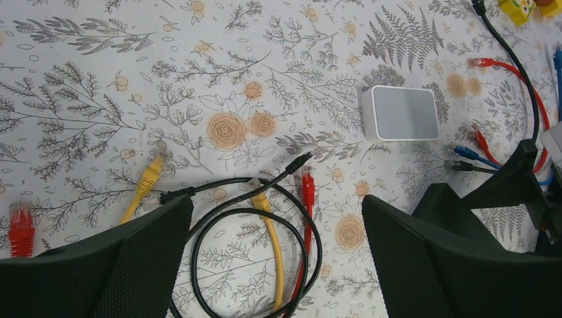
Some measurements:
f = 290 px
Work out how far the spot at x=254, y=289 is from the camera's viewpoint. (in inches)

11.2 inches.

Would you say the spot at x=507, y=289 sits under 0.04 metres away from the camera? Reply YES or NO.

NO.

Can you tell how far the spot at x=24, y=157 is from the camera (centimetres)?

23.4 centimetres.

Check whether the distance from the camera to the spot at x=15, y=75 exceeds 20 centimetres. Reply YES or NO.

YES.

